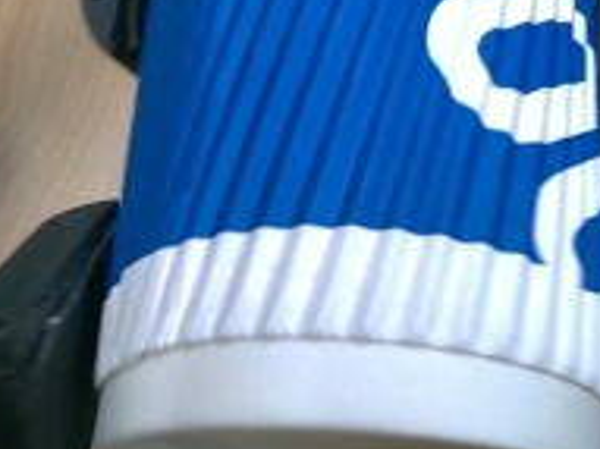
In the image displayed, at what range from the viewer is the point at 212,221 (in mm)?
64

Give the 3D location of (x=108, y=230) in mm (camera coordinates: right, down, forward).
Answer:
(-26, 1, 91)

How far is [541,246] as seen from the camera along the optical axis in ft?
0.212

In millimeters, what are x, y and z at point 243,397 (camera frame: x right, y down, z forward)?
(-5, 15, 58)

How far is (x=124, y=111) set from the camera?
25.5 cm

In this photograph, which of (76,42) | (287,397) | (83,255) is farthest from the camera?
(76,42)

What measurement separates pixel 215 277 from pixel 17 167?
0.652ft

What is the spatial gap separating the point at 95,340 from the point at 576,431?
5.3cm

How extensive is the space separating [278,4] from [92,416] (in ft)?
0.173

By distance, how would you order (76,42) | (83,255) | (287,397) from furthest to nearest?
(76,42) > (83,255) > (287,397)

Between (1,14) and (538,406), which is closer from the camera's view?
(538,406)

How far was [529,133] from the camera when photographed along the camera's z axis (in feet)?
0.221

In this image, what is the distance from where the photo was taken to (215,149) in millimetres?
65

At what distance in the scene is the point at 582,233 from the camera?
0.068 metres

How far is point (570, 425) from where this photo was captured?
61 mm

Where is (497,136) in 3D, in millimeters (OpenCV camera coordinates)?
(19, -8, 66)

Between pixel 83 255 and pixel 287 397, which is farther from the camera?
pixel 83 255

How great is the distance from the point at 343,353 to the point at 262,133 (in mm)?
22

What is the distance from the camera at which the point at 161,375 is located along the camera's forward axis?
6.3 cm

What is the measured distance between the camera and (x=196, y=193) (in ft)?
0.214
